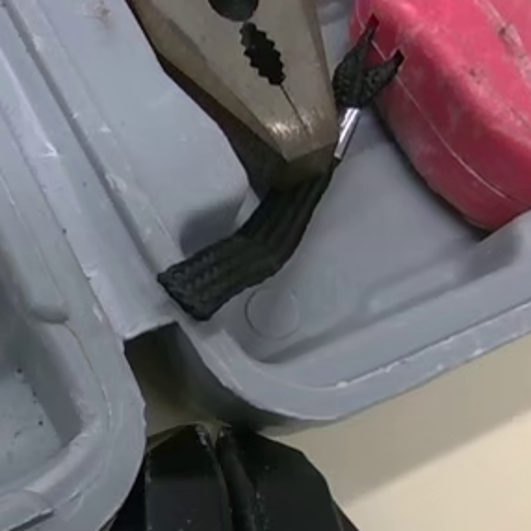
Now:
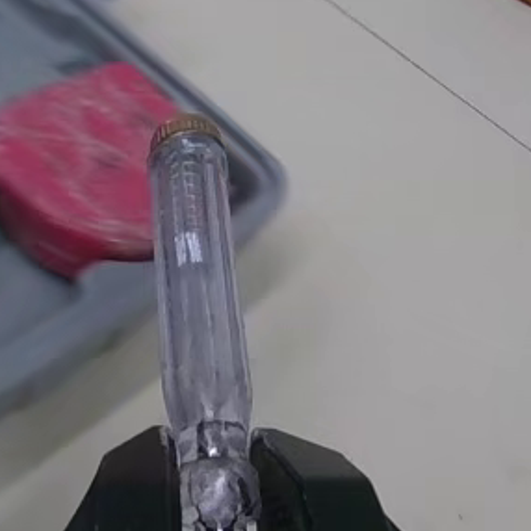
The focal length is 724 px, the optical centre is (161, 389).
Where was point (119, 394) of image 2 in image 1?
[506, 410]
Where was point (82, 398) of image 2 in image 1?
[453, 403]
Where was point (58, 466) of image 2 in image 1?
[405, 504]
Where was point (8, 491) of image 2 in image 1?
hidden
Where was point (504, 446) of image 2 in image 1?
out of view
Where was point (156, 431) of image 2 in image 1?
on the gripper
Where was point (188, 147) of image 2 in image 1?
out of view
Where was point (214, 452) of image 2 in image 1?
out of view
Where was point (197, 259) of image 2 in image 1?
out of view
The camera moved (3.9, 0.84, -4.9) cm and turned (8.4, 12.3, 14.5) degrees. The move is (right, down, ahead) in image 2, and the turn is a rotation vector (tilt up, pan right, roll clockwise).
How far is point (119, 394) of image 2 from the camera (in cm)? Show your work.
Match in image 1: (506, 410)
Lens distortion: small
Without the rotation = (506, 410) rotated by (-8.4, -12.3, -14.5) degrees = (341, 448)
Parallax in x = 341 - 119 = 222 px
Pixels from centre = 341 - 161 = 180 px
Depth = (focal length × move right - pixels from centre × move ahead) / parallax = (724 × 3.9 - 180 × (-4.9)) / 222 = (2823.6 - (-882)) / 222 = 3705.6 / 222 = 16.7 cm
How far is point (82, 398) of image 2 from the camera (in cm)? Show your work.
Match in image 1: (453, 403)
Lens distortion: small
Without the rotation = (453, 403) rotated by (-8.4, -12.3, -14.5) degrees = (294, 454)
Parallax in x = 294 - 82 = 212 px
Pixels from centre = 294 - 161 = 133 px
Depth = (focal length × move right - pixels from centre × move ahead) / parallax = (724 × 3.9 - 133 × (-4.9)) / 212 = (2823.6 - (-651.7)) / 212 = 3475.3 / 212 = 16.4 cm
